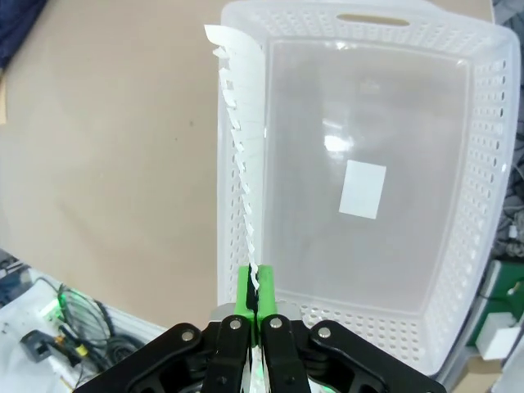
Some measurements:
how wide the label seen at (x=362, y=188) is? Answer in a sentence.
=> I'd say 1.4 inches.
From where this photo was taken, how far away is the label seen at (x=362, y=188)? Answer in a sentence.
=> It's about 10.2 inches away.
